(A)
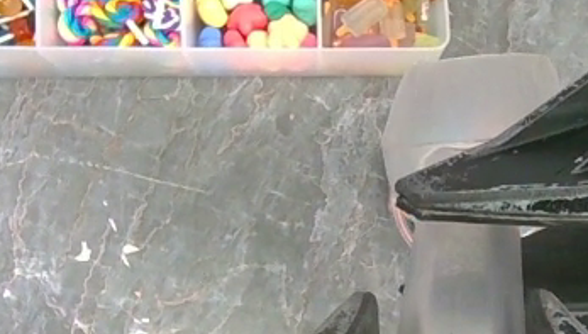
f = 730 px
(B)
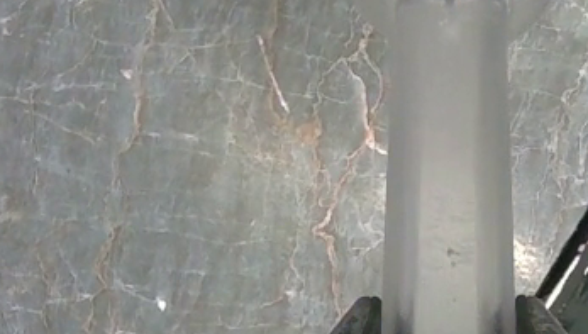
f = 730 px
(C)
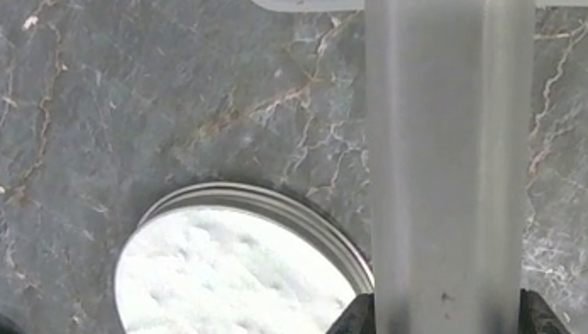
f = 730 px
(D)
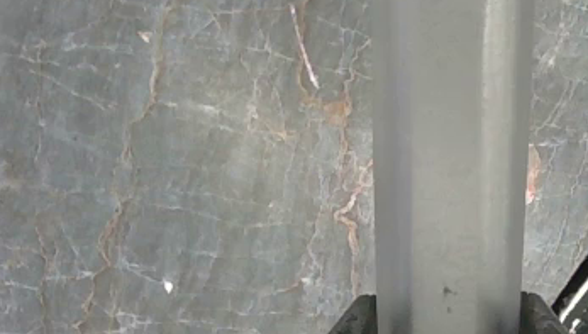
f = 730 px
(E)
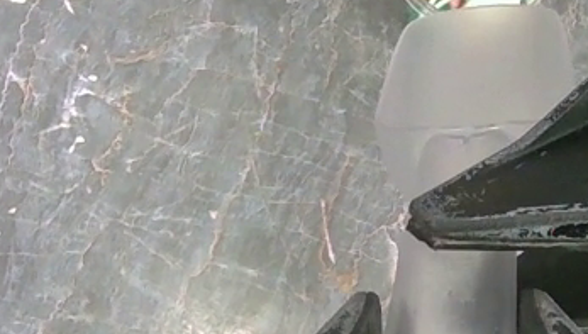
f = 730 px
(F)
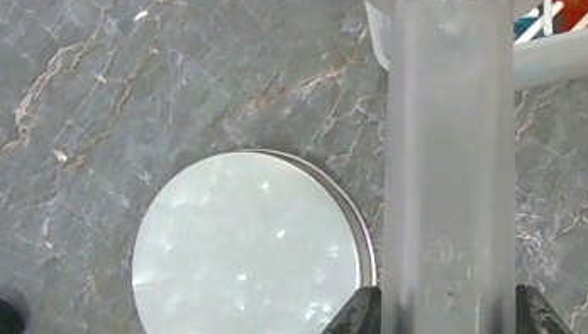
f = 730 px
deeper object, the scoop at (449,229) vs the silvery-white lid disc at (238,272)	the silvery-white lid disc
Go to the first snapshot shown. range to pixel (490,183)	15 cm
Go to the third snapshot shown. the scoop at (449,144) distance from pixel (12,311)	21 cm
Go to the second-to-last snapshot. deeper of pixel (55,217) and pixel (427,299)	pixel (55,217)
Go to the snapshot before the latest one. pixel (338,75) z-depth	40 cm
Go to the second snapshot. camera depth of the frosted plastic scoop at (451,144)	14 cm
